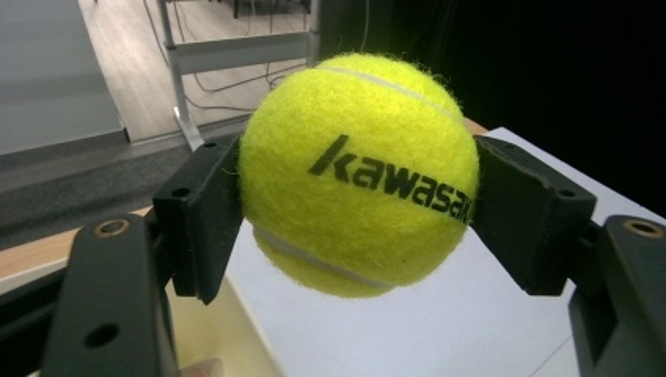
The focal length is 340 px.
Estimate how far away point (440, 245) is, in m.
0.073
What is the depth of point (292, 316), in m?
0.329
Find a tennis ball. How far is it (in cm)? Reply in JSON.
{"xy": [358, 159], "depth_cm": 6.3}
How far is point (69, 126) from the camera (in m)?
1.435
